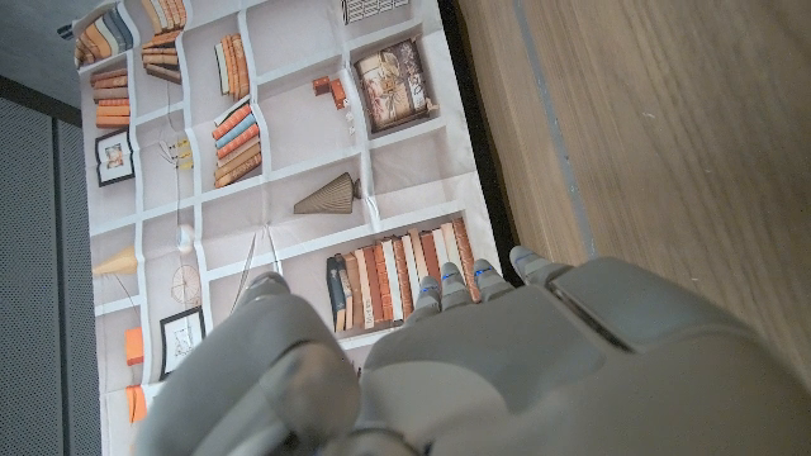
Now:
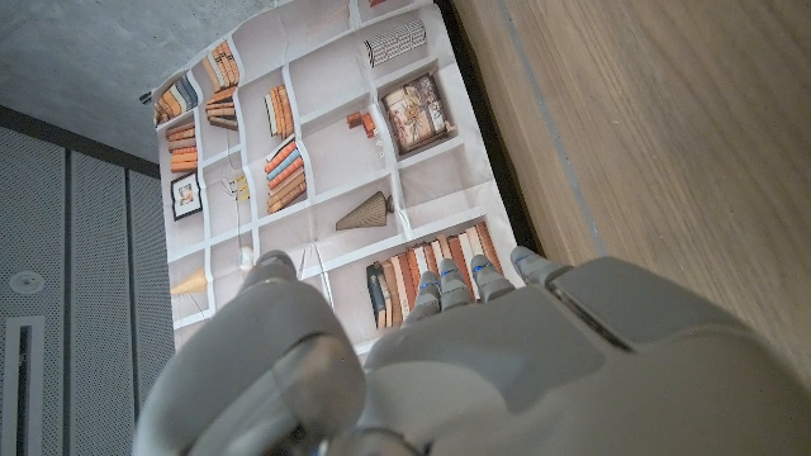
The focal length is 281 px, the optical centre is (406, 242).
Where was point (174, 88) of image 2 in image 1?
[101, 22]
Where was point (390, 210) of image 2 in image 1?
[357, 196]
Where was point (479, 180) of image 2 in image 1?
[460, 170]
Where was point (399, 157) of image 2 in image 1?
[372, 135]
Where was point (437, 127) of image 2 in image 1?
[417, 104]
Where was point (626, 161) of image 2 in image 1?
[657, 171]
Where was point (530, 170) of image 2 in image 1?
[517, 165]
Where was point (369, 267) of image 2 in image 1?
[329, 260]
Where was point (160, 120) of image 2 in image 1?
[83, 62]
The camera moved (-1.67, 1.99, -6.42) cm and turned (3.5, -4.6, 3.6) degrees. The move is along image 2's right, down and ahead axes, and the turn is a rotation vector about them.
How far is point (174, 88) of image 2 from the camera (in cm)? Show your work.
In image 1: (101, 22)
Lens distortion: small, but non-square pixels can throw off triangulation
Depth: about 78.8 cm
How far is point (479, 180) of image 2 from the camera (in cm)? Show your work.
In image 1: (460, 170)
Lens distortion: small
With the camera's turn undone = (460, 170) rotated by (-3.5, 4.6, -3.6) degrees = (479, 183)
Shift in y = 183 - 180 = 3 px, too small to triangulate
Depth: about 53.1 cm
